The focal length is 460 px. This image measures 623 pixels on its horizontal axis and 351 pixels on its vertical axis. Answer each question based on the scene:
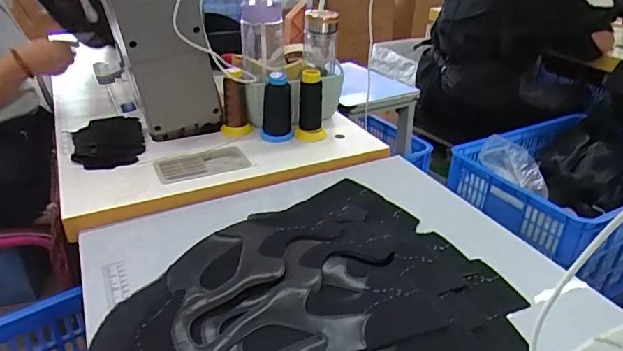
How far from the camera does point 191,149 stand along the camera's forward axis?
2.687 ft

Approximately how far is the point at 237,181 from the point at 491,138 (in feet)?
2.641

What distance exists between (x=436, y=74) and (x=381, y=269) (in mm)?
1275

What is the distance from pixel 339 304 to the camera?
0.465m

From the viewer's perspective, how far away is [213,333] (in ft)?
1.479

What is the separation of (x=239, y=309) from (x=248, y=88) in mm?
495

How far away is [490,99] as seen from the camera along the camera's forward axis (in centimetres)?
161.9

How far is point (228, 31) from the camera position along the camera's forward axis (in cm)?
125.9

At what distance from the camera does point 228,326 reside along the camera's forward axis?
455 millimetres

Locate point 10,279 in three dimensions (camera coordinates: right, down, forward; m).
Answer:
(-0.741, 0.256, 1.132)

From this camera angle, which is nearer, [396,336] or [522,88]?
[396,336]

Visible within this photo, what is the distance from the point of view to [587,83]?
5.876ft

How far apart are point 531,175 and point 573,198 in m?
0.122

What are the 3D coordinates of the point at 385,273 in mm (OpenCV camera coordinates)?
(84, 112, 524)

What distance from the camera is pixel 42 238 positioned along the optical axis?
1.043 metres

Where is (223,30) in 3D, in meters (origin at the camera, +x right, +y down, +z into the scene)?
(-0.238, -0.393, 1.247)

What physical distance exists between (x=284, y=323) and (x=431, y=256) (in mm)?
225

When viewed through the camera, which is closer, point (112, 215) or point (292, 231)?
point (292, 231)

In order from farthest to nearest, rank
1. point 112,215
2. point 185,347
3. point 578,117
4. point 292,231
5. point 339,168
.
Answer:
point 578,117
point 339,168
point 112,215
point 292,231
point 185,347

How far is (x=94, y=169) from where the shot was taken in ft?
2.430

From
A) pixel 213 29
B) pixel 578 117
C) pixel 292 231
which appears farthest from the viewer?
pixel 578 117

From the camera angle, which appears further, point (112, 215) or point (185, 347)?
point (112, 215)

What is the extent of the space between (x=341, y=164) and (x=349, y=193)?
9.5 cm
